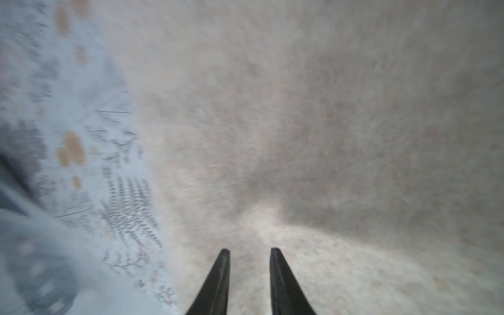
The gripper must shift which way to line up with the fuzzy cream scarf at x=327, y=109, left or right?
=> right
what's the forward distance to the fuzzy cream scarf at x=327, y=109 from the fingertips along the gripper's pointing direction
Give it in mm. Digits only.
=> 25
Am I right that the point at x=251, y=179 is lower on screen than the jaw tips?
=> no
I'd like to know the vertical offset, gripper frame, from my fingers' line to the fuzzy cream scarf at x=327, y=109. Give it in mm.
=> up by 69
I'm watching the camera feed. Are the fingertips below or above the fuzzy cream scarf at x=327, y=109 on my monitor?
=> below
